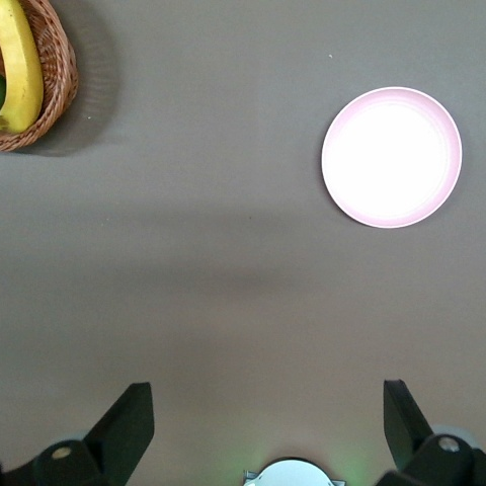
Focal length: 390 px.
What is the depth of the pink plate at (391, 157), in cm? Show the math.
Physical span ≈ 19.6 cm
Opposite edges: (391, 87), (391, 227)
Span in pixels = 227 - 87 = 140 px
Distance = focal length · physical span / span in pixels = 390 · 19.6 / 140 = 54.6 cm
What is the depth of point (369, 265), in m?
0.61
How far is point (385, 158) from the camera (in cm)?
56.8
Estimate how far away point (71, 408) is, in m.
0.70
